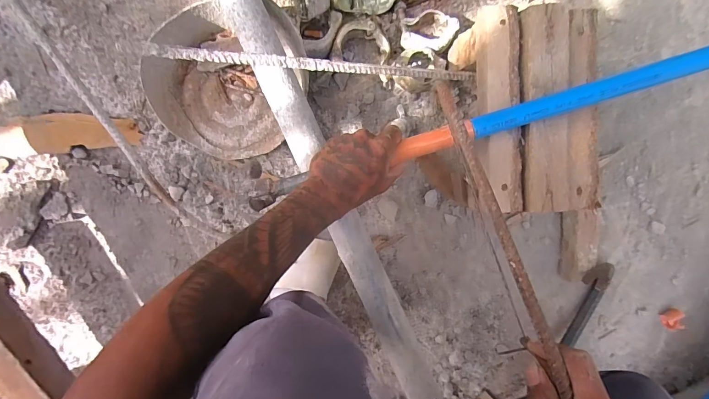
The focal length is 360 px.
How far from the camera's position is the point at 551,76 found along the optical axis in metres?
0.43

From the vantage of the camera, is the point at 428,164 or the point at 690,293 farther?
the point at 690,293

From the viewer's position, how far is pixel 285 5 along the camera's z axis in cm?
56.9

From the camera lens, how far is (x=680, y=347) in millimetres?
694

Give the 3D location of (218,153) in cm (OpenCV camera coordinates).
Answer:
(-21.3, -7.2, 56.4)

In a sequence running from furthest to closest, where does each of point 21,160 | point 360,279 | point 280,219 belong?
point 21,160
point 360,279
point 280,219

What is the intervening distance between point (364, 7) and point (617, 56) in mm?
438

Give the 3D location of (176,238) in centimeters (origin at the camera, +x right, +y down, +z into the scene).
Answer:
(-28.8, 6.2, 58.6)

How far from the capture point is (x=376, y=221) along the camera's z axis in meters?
0.61

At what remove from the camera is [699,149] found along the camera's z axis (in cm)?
65.7

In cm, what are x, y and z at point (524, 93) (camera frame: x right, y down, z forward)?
(20.7, -12.9, 44.3)

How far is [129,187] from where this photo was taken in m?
0.57

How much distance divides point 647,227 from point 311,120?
25.12 inches

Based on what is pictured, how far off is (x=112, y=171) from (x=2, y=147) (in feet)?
0.56

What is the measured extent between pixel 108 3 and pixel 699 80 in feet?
3.24

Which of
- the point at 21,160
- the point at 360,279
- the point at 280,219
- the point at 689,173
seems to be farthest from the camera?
the point at 689,173

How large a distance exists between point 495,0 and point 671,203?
19.13 inches

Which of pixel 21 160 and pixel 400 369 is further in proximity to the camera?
pixel 21 160

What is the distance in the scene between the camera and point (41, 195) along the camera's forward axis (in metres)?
0.55

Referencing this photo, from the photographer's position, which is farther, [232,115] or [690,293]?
[690,293]

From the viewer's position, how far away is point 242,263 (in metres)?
0.30

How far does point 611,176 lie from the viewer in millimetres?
647
